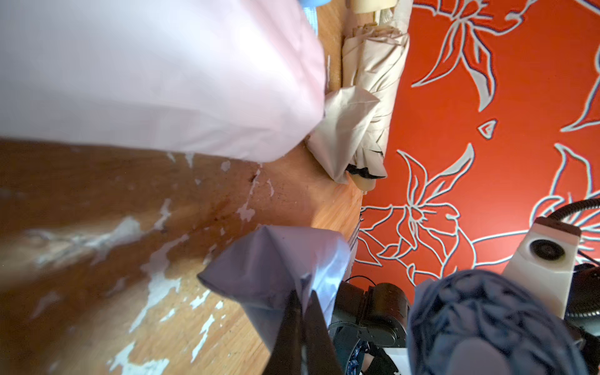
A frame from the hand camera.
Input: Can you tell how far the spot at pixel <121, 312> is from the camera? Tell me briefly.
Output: Maybe 0.075 meters.
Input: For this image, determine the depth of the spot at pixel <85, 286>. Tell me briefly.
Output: Roughly 0.065 meters.
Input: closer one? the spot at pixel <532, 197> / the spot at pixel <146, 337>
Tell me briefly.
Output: The spot at pixel <146, 337> is closer.
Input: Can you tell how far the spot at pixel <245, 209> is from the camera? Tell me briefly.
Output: Approximately 0.128 meters.
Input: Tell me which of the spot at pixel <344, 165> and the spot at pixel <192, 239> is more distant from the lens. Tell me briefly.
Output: Looks like the spot at pixel <344, 165>.
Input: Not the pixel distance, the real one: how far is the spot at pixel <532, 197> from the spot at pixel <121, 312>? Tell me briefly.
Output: I'd say 0.738 meters.
